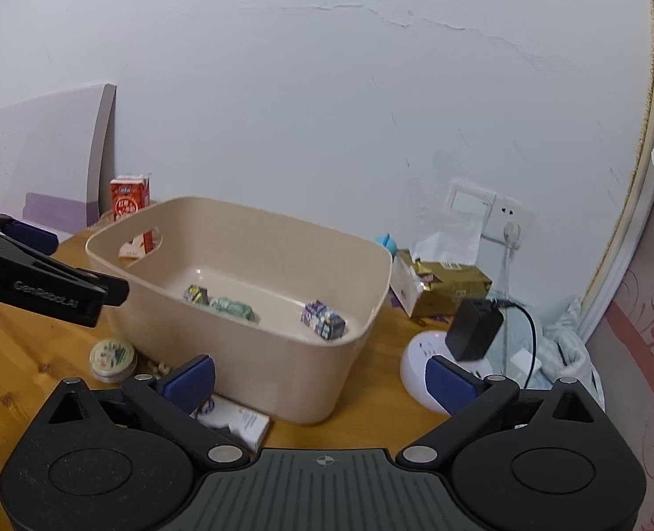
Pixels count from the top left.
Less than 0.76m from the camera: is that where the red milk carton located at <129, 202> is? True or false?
true
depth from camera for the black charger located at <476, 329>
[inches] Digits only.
12.7
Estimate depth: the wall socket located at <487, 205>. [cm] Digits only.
56.5
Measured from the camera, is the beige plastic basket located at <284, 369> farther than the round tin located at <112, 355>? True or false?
false
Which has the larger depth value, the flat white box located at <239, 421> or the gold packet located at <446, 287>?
gold packet
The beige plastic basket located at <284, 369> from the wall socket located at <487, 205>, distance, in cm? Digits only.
50.9
